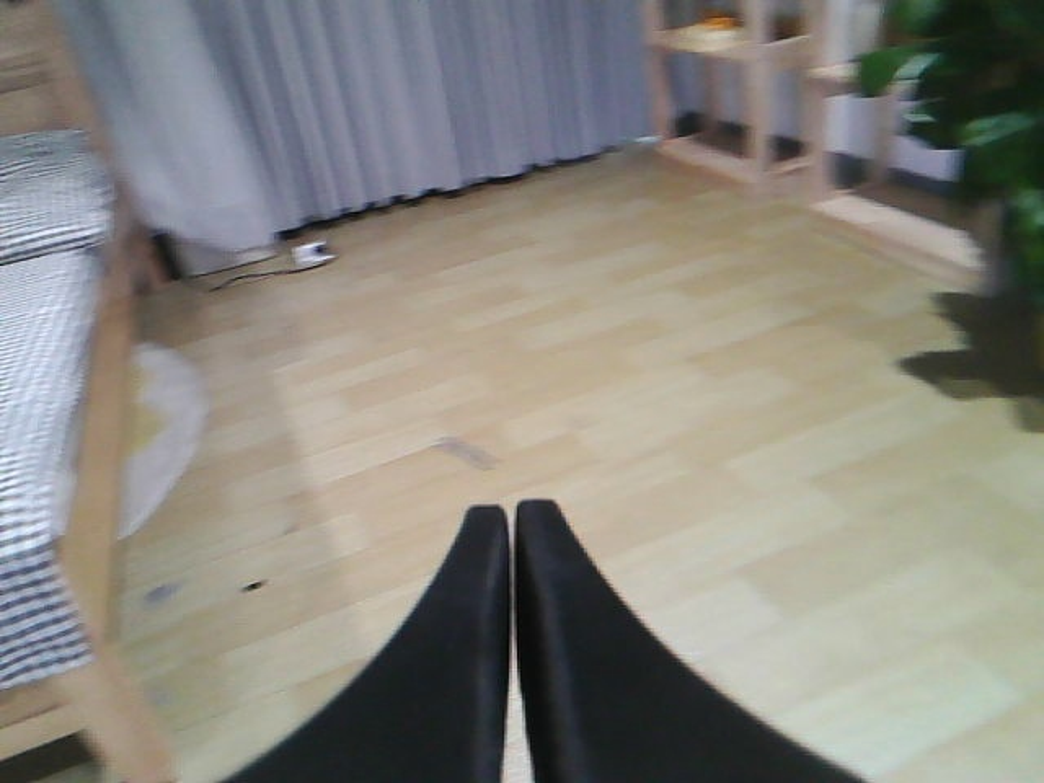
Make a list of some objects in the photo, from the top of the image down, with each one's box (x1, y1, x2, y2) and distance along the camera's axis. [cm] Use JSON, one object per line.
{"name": "wooden bed", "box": [0, 0, 175, 783], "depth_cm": 248.2}
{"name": "gray curtain", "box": [57, 0, 649, 250], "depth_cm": 281.1}
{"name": "green potted plant", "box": [860, 0, 1044, 338], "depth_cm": 136.4}
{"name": "wooden shelf", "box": [644, 0, 814, 189], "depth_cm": 246.4}
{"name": "white power strip", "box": [292, 241, 336, 269], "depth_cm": 294.0}

